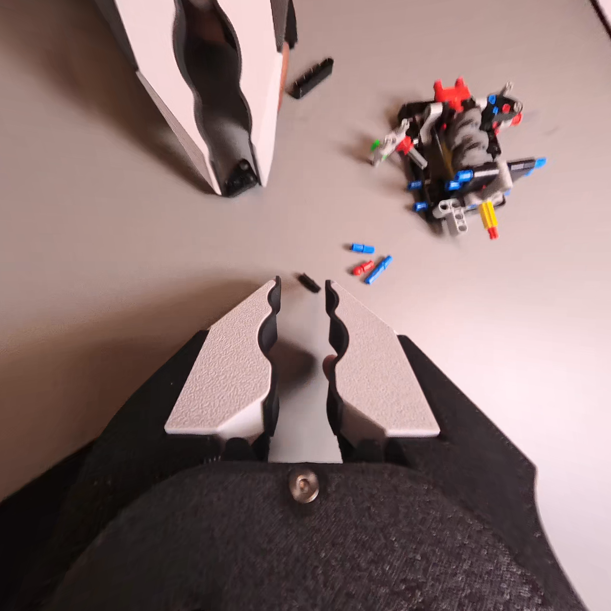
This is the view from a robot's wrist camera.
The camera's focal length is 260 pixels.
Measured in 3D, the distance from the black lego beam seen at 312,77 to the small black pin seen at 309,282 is 152 mm.
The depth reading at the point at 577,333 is 176 mm.
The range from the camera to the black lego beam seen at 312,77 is 186 mm.
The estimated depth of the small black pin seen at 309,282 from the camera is 165 mm.
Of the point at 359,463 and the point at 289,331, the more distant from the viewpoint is the point at 289,331.
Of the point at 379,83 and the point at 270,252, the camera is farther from the point at 379,83.
